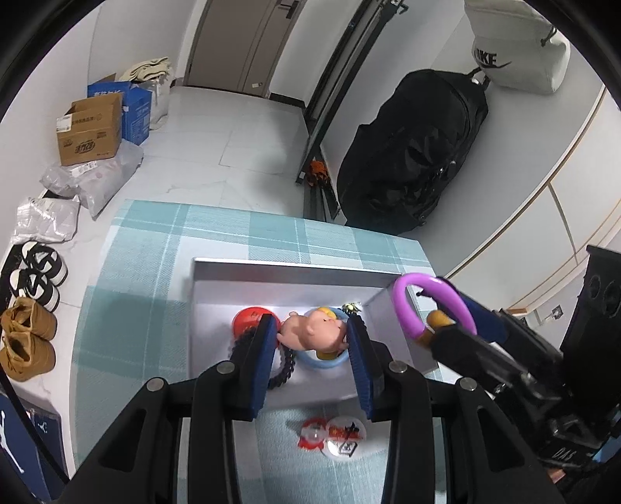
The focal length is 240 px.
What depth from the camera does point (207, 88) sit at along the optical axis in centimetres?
162.3

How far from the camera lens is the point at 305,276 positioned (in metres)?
0.185

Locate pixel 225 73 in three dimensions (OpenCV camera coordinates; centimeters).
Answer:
(-76.7, -174.3, 154.7)

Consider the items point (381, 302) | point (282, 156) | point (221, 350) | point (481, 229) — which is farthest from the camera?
point (282, 156)

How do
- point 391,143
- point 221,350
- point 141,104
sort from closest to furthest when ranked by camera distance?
point 221,350 < point 391,143 < point 141,104

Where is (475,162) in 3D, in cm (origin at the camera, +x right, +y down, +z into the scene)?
(35.1, -21.7, 38.3)

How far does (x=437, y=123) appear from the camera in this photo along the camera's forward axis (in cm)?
33.5

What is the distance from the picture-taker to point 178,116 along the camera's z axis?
45.06 inches

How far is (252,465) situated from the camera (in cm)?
12.3

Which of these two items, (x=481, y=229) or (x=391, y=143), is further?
(x=391, y=143)

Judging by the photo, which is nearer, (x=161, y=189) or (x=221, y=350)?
(x=221, y=350)

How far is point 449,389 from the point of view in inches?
2.47

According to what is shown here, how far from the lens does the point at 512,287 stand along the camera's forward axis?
625 mm

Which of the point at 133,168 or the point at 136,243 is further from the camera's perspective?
the point at 133,168

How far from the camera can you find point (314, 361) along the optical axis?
0.186 metres

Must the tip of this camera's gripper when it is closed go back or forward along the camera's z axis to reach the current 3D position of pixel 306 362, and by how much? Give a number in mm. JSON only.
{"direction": "forward", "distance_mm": 56}

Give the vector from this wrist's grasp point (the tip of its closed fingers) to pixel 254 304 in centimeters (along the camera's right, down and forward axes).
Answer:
(-4.7, -0.1, 7.0)

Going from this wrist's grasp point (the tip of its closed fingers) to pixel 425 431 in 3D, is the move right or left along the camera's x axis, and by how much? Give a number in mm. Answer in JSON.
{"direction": "right", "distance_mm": 31}

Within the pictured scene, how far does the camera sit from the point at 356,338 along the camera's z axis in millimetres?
98

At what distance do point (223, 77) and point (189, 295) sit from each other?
7.775 ft

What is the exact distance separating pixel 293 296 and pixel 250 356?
122 millimetres

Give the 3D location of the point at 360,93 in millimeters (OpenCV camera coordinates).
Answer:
(241, -814, 902)

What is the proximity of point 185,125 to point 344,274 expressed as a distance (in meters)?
1.452

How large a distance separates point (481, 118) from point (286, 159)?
1045 millimetres

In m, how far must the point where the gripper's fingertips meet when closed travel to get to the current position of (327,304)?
0.100

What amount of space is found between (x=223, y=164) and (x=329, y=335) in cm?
109.8

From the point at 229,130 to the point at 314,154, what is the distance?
0.668 metres
